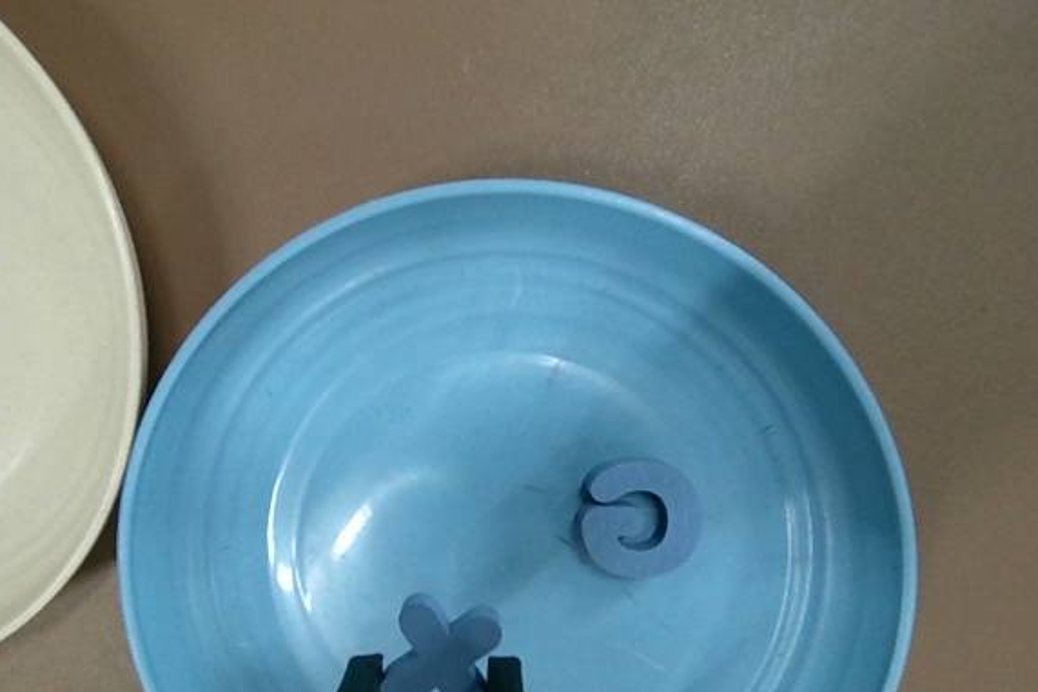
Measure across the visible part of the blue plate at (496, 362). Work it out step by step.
Real span ≈ 19.0 cm
Edges: (133, 453), (915, 531)
Span in the image = √((915 − 133)² + (531 − 453)²) = 786 px
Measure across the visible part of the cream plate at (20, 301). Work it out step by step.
Real span ≈ 14.5 cm
Edges: (20, 42), (20, 625)
Span in the image = 625 − 42 = 583 px
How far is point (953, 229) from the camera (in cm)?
17.8
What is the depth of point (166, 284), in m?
0.197
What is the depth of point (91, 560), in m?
0.213
